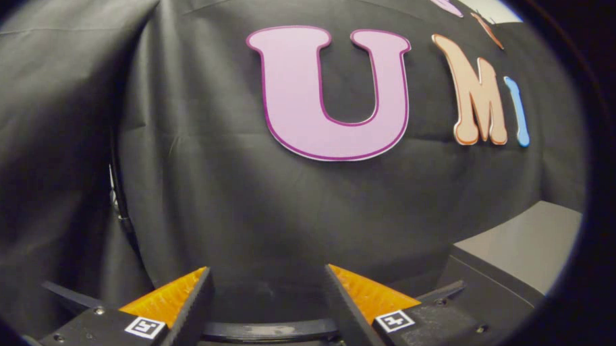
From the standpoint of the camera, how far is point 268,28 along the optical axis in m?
0.326

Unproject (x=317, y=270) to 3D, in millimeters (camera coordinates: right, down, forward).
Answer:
(25, 217, 396)

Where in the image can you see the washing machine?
(264, 342)

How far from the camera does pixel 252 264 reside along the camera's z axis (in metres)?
0.372

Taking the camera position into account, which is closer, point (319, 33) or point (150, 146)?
point (150, 146)

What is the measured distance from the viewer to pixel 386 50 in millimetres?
349

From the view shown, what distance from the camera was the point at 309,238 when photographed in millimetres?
387

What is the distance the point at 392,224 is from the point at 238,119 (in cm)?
36.7

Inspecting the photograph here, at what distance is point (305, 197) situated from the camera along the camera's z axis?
0.380 meters

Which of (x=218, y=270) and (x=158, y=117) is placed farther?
(x=218, y=270)

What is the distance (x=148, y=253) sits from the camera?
285mm

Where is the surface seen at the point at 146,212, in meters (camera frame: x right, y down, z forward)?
(-0.260, 0.073, 0.286)

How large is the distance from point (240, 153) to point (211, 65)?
19.7 cm

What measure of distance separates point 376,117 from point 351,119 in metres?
0.047

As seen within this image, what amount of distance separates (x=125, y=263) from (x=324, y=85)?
0.488 m

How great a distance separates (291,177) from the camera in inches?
14.68

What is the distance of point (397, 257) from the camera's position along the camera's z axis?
1.388 feet
